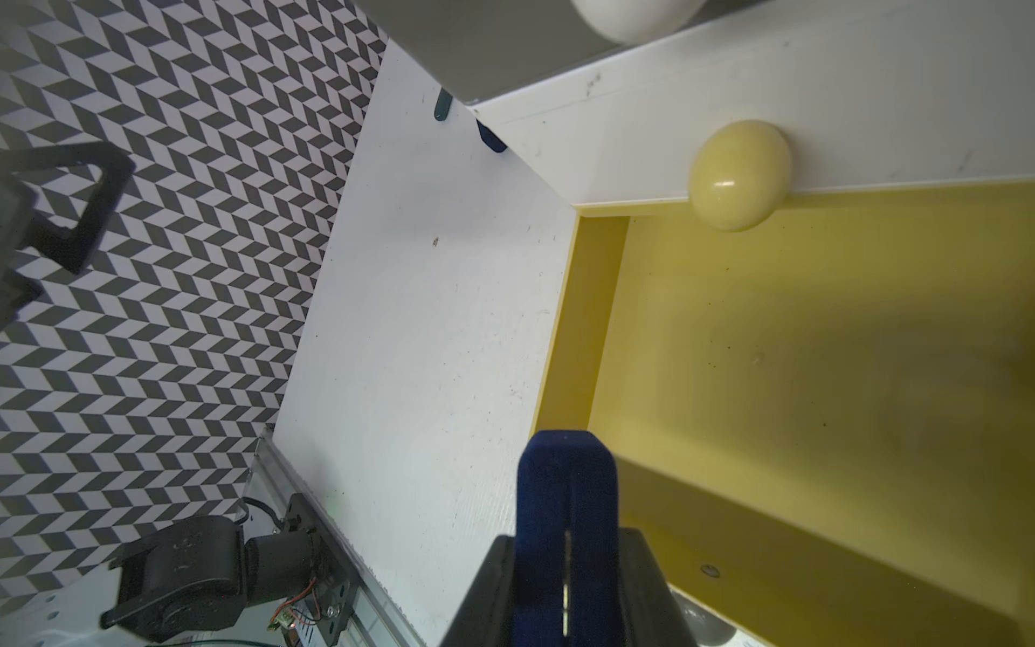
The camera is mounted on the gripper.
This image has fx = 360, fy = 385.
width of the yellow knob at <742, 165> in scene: 27 mm
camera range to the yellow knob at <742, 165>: 102 mm
